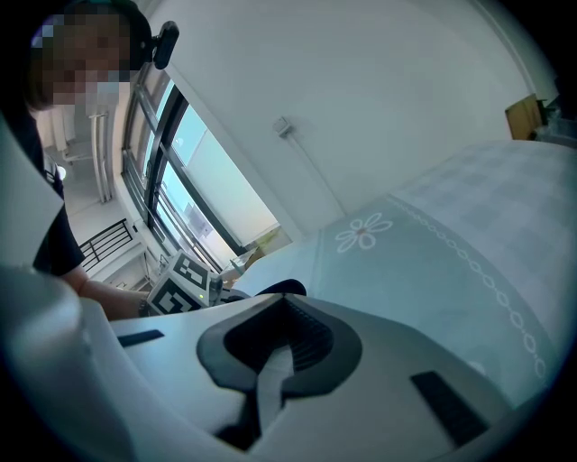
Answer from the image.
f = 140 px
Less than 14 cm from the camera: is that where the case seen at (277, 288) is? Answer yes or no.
No
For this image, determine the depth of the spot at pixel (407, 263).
16.2 cm
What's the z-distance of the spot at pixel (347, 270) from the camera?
24.7 cm
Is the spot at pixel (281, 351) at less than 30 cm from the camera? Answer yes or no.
Yes
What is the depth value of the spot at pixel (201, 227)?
170.8 cm
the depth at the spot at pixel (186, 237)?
191.6 cm
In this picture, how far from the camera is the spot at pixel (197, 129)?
107.2 cm
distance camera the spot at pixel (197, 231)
178.7 cm
